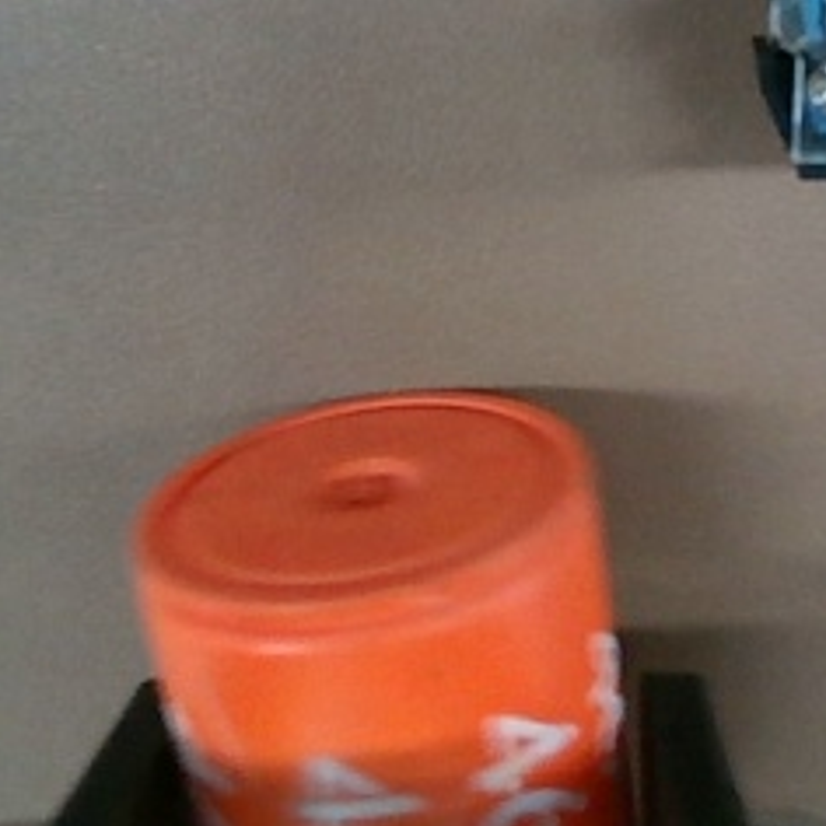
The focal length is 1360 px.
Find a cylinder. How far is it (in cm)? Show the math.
Location: (372, 579)
Edge pixels: (185, 768), (622, 710)
Apparent size = sqrt((622 - 185)^2 + (768 - 710)^2) = 441 px
Physical size: about 4.2 cm
Depth = focal length * physical size / apparent size = 1360 * 4.2 / 441 = 13.0 cm
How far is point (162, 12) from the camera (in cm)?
14.6
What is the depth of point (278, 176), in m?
0.150
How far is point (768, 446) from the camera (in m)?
0.155
